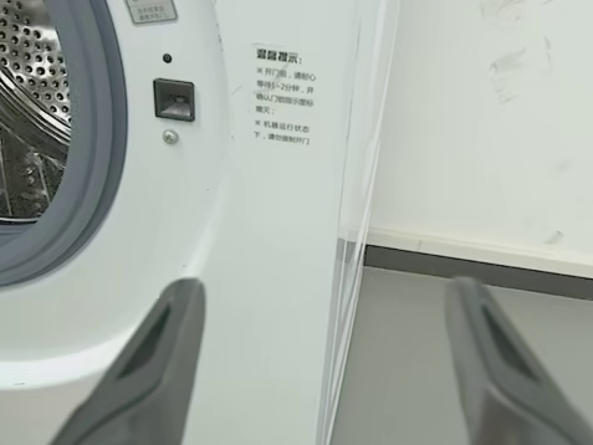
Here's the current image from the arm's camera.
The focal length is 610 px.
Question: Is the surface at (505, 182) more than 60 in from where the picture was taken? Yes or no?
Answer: no

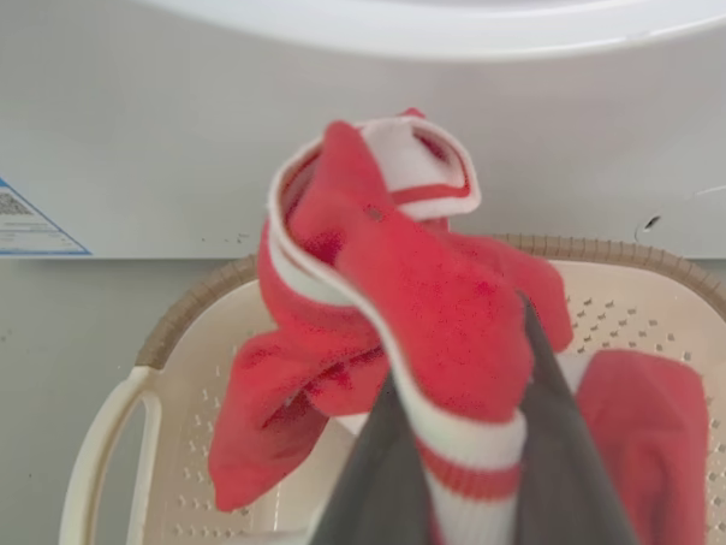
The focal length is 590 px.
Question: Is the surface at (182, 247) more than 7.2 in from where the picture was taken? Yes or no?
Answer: yes

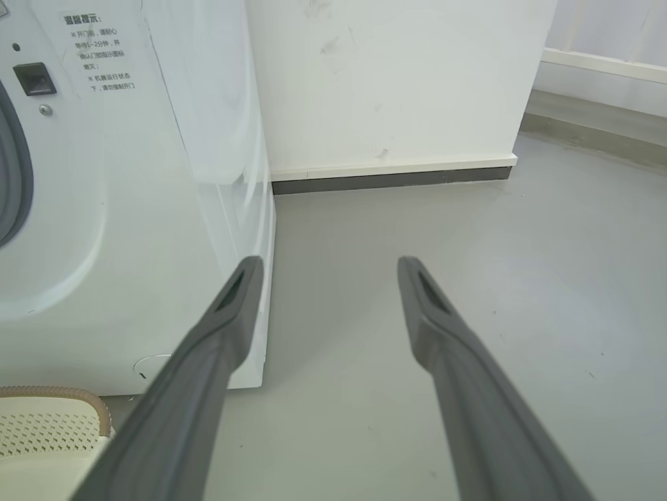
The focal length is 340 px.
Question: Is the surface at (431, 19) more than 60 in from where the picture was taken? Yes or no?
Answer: no

